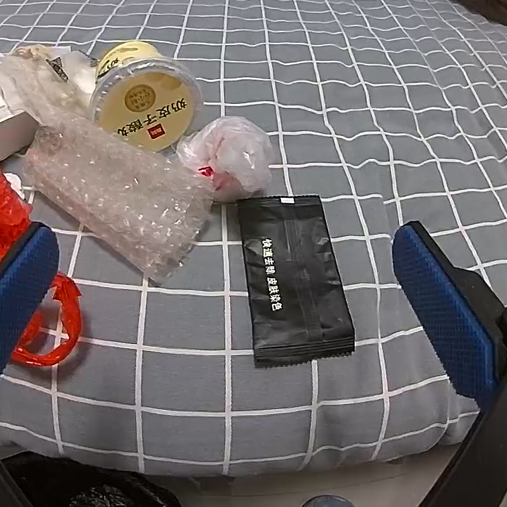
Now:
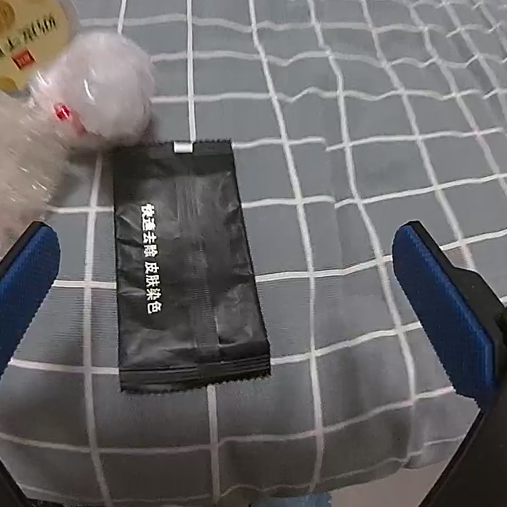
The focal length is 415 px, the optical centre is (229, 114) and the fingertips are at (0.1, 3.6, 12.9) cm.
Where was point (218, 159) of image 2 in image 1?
[312, 209]
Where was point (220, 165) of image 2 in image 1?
[313, 212]
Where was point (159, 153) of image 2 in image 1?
[270, 204]
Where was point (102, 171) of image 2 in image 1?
[227, 217]
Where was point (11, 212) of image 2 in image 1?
[173, 245]
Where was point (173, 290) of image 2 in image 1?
[288, 295]
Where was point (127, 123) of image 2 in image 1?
[265, 182]
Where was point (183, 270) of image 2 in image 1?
[293, 282]
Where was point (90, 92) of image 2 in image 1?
[251, 161]
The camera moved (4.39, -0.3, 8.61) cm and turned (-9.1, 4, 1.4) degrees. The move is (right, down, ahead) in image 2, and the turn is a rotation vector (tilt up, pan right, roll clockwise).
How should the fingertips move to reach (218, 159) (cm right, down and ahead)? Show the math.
Match in image 1: (312, 209)
Lens distortion: small
Without the rotation = (312, 209) rotated by (9.1, -4, -1.4) degrees = (282, 139)
Disparity in x = 282 - 218 = 64 px
Pixels from centre = 282 - 229 = 53 px
Depth = (focal length · move right - pixels from centre · move ahead) / disparity = (415 · 4.39 - 53 · 8.61) / 64 = (1821.85 - 456.33) / 64 = 1365.52 / 64 = 21.3 cm
Right of the camera = (x - centre x) · depth / focal length = (218 - 229) · 21.3 / 415 = -0.6 cm
Down from the camera = (y - centre y) · depth / focal length = (159 - 114) · 21.3 / 415 = 2.3 cm
Offset = (right, down, depth) - fingertips = (-0.6, 2.3, 21.3) - (0.1, 3.6, 12.9) = (-0.7, -1.3, 8.4) cm
Is that point where the fingertips would close? no
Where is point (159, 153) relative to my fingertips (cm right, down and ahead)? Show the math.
Match in image 1: (270, 204)
Lens distortion: small
Without the rotation = (270, 204) rotated by (9.1, -4, -1.4) degrees = (242, 136)
Disparity in x = 242 - 159 = 83 px
Pixels from centre = 242 - 229 = 13 px
Depth = (focal length · move right - pixels from centre · move ahead) / disparity = (415 · 4.39 - 13 · 8.61) / 83 = (1821.85 - 111.93) / 83 = 1709.92 / 83 = 20.6 cm
Right of the camera = (x - centre x) · depth / focal length = (159 - 229) · 20.6 / 415 = -3.5 cm
Down from the camera = (y - centre y) · depth / focal length = (153 - 114) · 20.6 / 415 = 1.9 cm
Offset = (right, down, depth) - fingertips = (-3.5, 1.9, 20.6) - (0.1, 3.6, 12.9) = (-3.6, -1.7, 7.7) cm
Is that point where the fingertips would close? no
